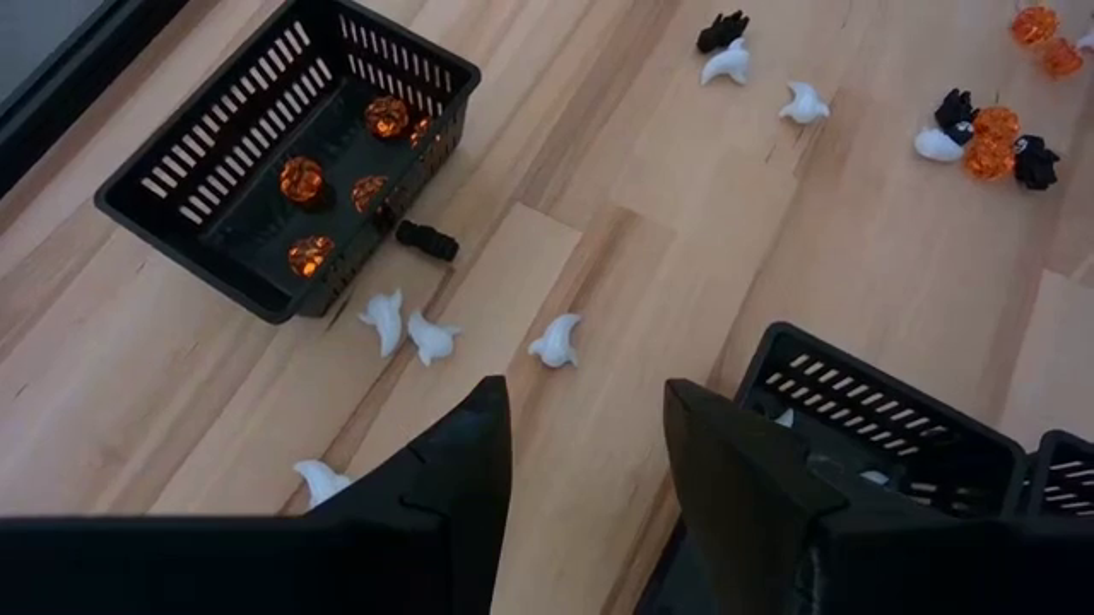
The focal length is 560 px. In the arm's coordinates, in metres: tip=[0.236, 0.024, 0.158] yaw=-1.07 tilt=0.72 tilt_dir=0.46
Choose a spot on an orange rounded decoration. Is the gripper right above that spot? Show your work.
Orange rounded decoration: pixel (385, 113)
Going straight down, the gripper lands at: (561, 477)
Gap right in the image: about -0.099 m
Gap up in the image: about 0.197 m
Image right, in the arm's axes = (cos(yaw), sin(yaw)) = (cos(-1.07), sin(-1.07)) = (0.480, -0.877)
Image up, in the arm's axes = (-sin(yaw), cos(yaw)) = (0.877, 0.480)
Move = gap right * image right + gap up * image up = -0.099 * (0.480, -0.877) + 0.197 * (0.877, 0.480) = (0.125, 0.181) m
Goal = tip + move = (0.236, 0.024) + (0.125, 0.181) = (0.361, 0.205) m
Length of the move = sqrt(0.125^2 + 0.181^2) = 0.220 m
Lined up (within 0.02 m)? 0.220 >= 0.02, so no
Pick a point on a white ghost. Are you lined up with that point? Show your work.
White ghost: pixel (552, 347)
Going straight down, the gripper lands at: (561, 477)
Gap right in the image: about -0.004 m
Gap up in the image: about 0.061 m
Image right, in the arm's axes = (cos(yaw), sin(yaw)) = (cos(-1.07), sin(-1.07)) = (0.480, -0.877)
Image up, in the arm's axes = (-sin(yaw), cos(yaw)) = (0.877, 0.480)
Move = gap right * image right + gap up * image up = -0.004 * (0.480, -0.877) + 0.061 * (0.877, 0.480) = (0.052, 0.033) m
Goal = tip + move = (0.236, 0.024) + (0.052, 0.033) = (0.288, 0.057) m
Length of the move = sqrt(0.052^2 + 0.033^2) = 0.062 m
Lined up (within 0.02 m)? 0.062 >= 0.02, so no
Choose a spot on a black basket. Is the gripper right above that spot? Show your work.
Black basket: pixel (329, 57)
Going straight down, the gripper lands at: (561, 477)
Gap right in the image: about -0.132 m
Gap up in the image: about 0.226 m
Image right, in the arm's axes = (cos(yaw), sin(yaw)) = (cos(-1.07), sin(-1.07)) = (0.480, -0.877)
Image up, in the arm's axes = (-sin(yaw), cos(yaw)) = (0.877, 0.480)
Move = gap right * image right + gap up * image up = -0.132 * (0.480, -0.877) + 0.226 * (0.877, 0.480) = (0.135, 0.224) m
Goal = tip + move = (0.236, 0.024) + (0.135, 0.224) = (0.371, 0.248) m
Length of the move = sqrt(0.135^2 + 0.224^2) = 0.262 m
Lined up (within 0.02 m)? 0.262 >= 0.02, so no
